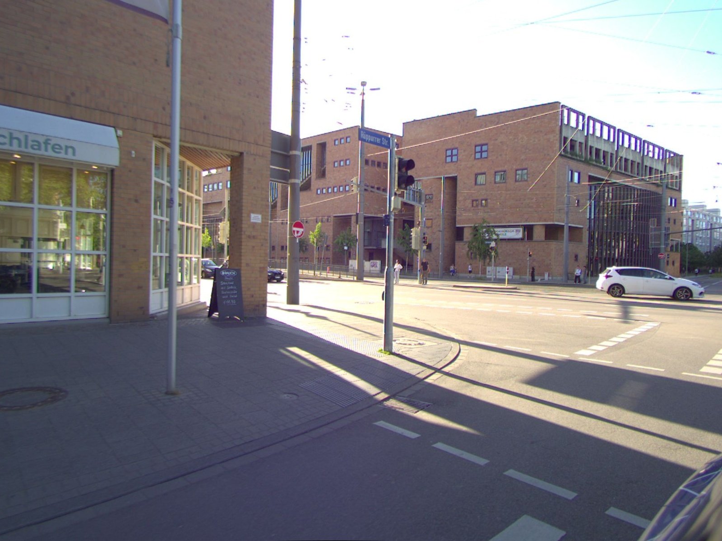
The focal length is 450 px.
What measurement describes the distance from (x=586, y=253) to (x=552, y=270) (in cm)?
738

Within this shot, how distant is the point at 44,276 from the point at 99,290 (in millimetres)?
955

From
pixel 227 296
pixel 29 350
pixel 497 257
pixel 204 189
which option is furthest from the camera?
pixel 497 257

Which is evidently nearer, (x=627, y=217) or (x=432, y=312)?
(x=432, y=312)

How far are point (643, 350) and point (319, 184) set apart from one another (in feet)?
215

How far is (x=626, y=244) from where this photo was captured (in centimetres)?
5997

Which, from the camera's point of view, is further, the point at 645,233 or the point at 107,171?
the point at 645,233

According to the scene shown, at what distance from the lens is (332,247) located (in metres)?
69.5

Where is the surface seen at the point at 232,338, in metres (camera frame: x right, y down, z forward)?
(-2.26, 1.16, 7.72)

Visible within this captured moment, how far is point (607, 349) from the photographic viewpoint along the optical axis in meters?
8.52

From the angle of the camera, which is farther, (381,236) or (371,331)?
(381,236)

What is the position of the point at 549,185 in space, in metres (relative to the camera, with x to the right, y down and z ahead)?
(22.02, -9.65, 53.84)

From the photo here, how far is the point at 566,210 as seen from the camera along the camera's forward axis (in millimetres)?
54522

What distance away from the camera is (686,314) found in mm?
14148

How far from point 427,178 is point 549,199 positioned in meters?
16.2

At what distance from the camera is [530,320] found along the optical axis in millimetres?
12529

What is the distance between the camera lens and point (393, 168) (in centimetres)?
768

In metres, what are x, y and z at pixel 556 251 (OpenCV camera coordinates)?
(22.58, -2.13, 53.53)

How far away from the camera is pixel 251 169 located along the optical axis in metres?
10.7

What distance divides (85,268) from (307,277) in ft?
93.6

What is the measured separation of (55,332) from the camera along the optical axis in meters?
7.28

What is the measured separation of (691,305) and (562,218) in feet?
130

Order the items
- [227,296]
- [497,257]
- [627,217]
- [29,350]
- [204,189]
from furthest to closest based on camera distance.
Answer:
[627,217] > [497,257] > [204,189] > [227,296] > [29,350]
